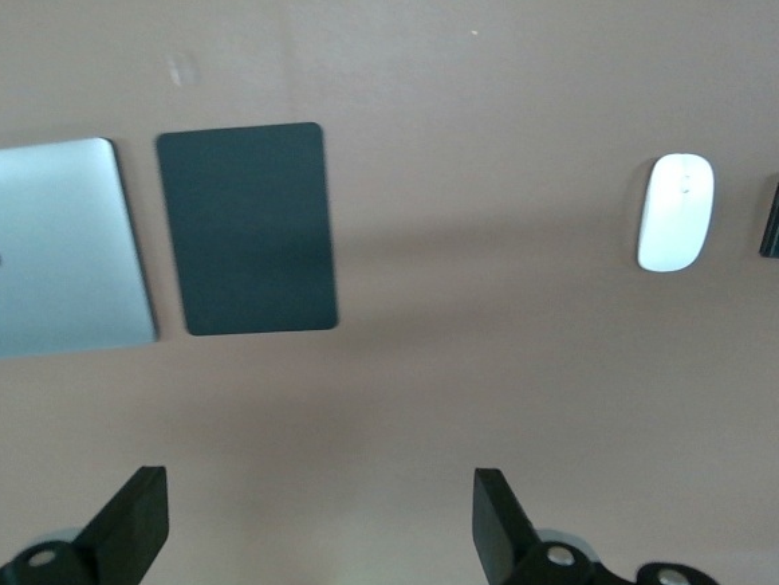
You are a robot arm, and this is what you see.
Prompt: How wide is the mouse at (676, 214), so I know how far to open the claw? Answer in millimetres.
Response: 63 millimetres

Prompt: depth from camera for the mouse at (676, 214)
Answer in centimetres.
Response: 48.3 centimetres.

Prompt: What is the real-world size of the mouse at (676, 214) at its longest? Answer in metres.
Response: I make the mouse at (676, 214) about 0.113 metres.

